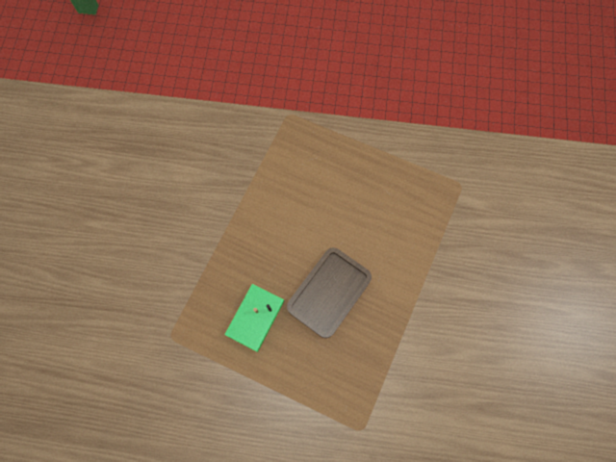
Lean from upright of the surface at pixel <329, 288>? 90 deg.
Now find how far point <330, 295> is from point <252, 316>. 99 mm.
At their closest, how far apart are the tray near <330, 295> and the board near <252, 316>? 6 mm.
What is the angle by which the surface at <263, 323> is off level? 1 deg.
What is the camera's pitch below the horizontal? 73 deg.
